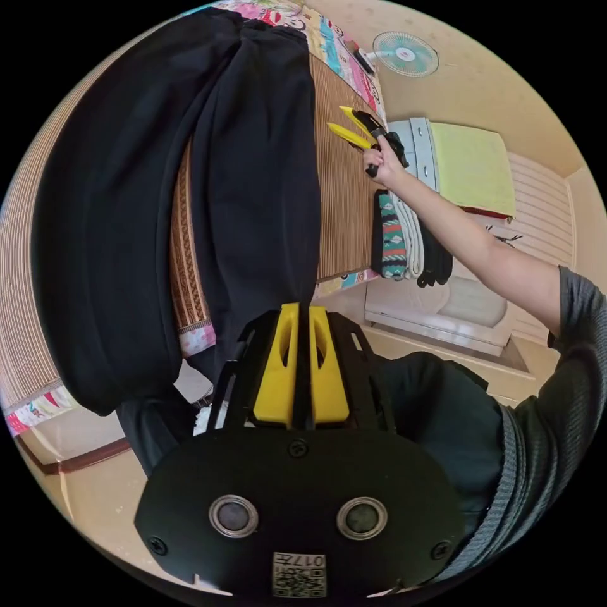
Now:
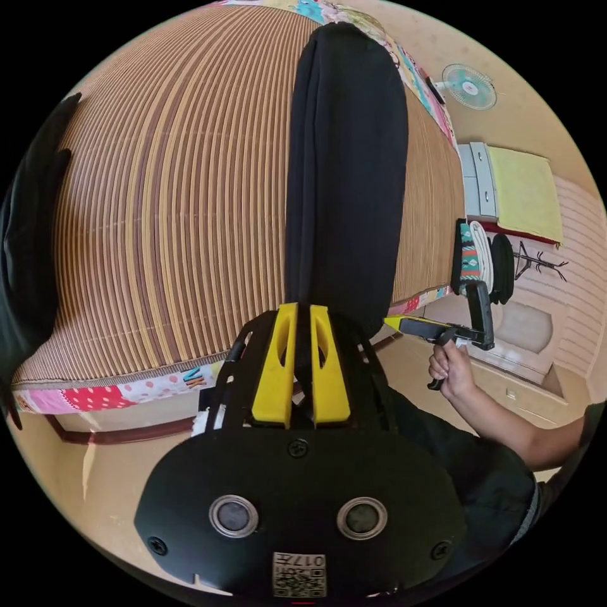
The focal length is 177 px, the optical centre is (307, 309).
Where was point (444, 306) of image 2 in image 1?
[386, 289]
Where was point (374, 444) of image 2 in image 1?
on the gripper
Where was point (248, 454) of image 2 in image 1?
on the gripper
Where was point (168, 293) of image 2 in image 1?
out of view
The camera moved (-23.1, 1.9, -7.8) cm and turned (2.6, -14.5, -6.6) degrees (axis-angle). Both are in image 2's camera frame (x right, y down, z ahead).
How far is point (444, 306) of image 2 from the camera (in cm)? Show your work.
Match in image 1: (386, 289)
Lens distortion: too large to triangulate
Depth ≈ 180.2 cm
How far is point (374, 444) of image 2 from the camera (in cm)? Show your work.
Match in image 1: it moves with the camera, so can't triangulate
Depth ≈ 4.6 cm
